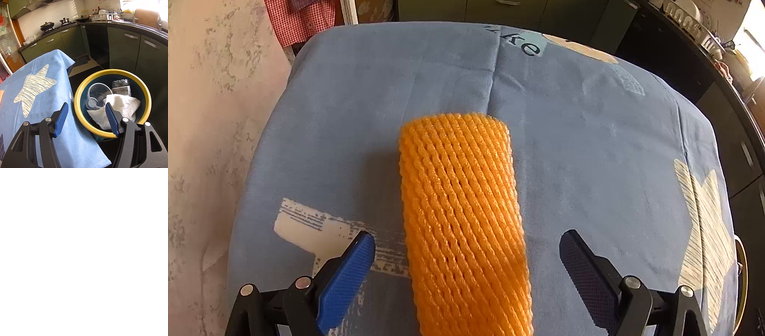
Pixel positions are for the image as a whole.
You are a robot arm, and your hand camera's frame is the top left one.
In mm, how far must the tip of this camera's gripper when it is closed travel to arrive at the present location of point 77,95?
111

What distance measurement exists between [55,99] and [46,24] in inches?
65.55

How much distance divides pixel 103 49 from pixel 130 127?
101.8 cm

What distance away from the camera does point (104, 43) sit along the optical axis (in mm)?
848

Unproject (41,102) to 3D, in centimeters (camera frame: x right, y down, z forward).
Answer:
(-11.4, 5.0, 18.7)

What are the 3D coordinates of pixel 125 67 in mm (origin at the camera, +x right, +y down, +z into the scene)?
(401, -157, 687)

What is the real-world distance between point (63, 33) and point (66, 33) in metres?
0.04

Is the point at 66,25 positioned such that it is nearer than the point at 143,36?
No

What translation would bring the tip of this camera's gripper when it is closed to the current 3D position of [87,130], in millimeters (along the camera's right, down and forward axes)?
(3, 81, 51)

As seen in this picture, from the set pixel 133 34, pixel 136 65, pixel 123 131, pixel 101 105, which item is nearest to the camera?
pixel 123 131

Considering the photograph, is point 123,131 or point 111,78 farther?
point 111,78

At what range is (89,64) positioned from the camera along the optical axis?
144.5 cm

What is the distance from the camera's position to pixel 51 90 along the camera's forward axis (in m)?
0.21

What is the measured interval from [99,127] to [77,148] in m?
0.14

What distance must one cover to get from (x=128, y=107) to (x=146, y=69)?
43.4 centimetres

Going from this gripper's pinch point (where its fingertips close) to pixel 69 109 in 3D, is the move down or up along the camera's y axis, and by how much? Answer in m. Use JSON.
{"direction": "down", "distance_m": 0.029}

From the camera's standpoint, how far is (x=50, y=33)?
1146mm

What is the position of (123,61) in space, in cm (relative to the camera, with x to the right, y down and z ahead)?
(37.6, -21.6, 67.5)

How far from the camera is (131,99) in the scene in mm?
217

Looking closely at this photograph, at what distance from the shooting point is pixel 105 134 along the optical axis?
0.14 meters

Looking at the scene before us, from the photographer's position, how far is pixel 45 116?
0.518 feet

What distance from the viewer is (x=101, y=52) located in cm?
102.4

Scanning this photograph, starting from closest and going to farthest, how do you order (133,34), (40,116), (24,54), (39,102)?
(40,116) < (39,102) < (133,34) < (24,54)

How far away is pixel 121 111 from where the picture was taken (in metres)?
0.20

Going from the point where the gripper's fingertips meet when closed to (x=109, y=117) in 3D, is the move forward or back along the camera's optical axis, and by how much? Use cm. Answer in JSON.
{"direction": "back", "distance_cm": 3.2}

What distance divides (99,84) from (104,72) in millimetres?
72

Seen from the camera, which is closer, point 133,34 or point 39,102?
point 39,102
